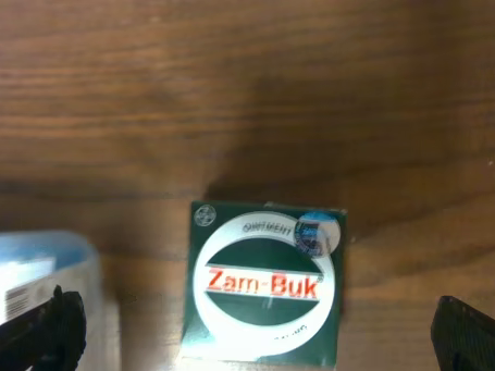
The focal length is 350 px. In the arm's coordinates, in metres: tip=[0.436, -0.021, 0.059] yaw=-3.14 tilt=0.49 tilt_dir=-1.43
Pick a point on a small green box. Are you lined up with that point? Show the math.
Small green box: at (264, 272)
Spot straight below the gripper: (266, 288)
Offset right in the image ≈ -0.001 m
Offset up in the image ≈ 0.006 m
Image right, in the arm's axes = (cos(yaw), sin(yaw)) = (cos(-3.14), sin(-3.14)) = (-1.000, -0.002)
Image up, in the arm's axes = (-sin(yaw), cos(yaw)) = (0.002, -1.000)
Move = offset right × image right + offset up × image up = -0.001 × (-1.000, -0.002) + 0.006 × (0.002, -1.000) = (0.001, -0.006) m
Goal = tip + move = (0.436, -0.021) + (0.001, -0.006) = (0.437, -0.027) m
Distance to move = √(0.001² + (-0.006)²) = 0.006 m
Lined up (within 0.02 m)? 0.006 < 0.02, so yes
